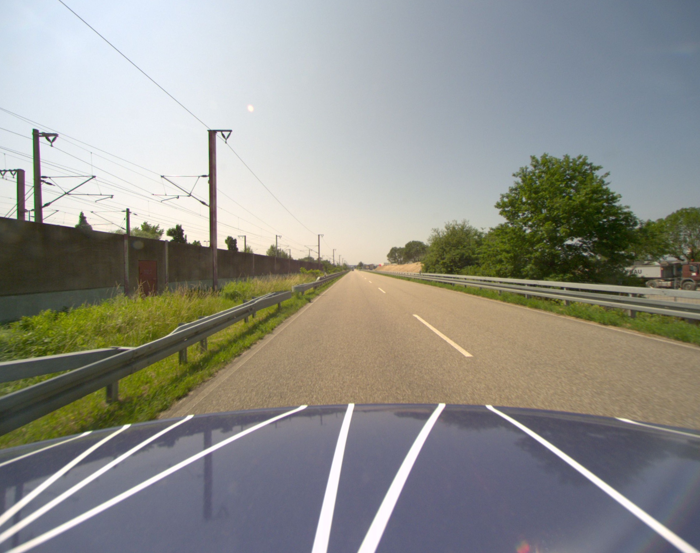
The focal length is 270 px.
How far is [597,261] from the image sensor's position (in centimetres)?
1426

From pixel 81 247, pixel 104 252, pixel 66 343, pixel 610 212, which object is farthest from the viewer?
pixel 610 212

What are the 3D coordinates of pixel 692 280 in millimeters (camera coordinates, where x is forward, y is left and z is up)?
(27939, -36007, -426)

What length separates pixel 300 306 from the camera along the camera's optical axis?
37.7 feet

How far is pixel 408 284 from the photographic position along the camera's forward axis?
2233 cm

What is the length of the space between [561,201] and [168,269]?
66.3 ft

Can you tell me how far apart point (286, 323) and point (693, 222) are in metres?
61.5

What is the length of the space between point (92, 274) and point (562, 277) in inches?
789

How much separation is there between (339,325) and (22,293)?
9514 mm

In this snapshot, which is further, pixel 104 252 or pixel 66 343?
pixel 104 252

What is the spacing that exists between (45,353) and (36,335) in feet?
3.30

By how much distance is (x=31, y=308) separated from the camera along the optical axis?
326 inches

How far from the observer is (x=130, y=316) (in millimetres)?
7088

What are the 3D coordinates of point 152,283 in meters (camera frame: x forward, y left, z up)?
(13.24, 9.68, -0.33)

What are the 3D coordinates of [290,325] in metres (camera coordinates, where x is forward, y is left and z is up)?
(8.18, 1.79, -1.49)

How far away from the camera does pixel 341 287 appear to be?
24.1 m

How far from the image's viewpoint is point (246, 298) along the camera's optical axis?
15.4 meters

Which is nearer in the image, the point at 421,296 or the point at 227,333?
the point at 227,333

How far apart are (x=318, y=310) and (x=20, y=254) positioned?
9.24 meters

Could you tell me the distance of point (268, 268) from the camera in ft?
101

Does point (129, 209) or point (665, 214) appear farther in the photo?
point (665, 214)

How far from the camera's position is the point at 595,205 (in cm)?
1165

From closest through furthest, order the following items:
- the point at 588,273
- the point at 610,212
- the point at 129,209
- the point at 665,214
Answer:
the point at 610,212, the point at 588,273, the point at 129,209, the point at 665,214
